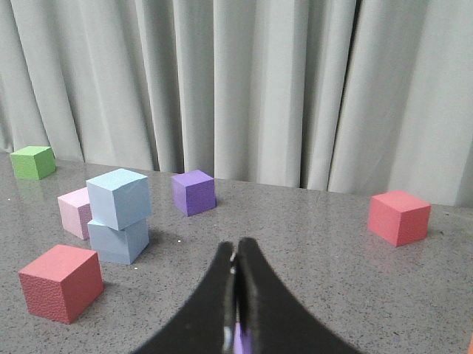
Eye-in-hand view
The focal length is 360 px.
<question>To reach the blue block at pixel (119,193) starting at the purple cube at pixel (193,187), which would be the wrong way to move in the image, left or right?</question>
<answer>right</answer>
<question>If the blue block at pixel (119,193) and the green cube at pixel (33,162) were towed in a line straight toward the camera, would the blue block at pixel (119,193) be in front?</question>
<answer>yes</answer>
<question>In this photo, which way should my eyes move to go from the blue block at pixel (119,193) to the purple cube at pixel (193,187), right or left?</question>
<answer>right</answer>
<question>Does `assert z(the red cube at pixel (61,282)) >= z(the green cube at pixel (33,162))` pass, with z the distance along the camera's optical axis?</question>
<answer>no</answer>
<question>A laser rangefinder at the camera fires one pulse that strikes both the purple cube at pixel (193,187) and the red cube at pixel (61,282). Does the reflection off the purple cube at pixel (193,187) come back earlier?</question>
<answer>no</answer>
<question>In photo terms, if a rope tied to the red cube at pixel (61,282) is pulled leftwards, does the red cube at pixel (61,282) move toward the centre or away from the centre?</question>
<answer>away from the centre</answer>
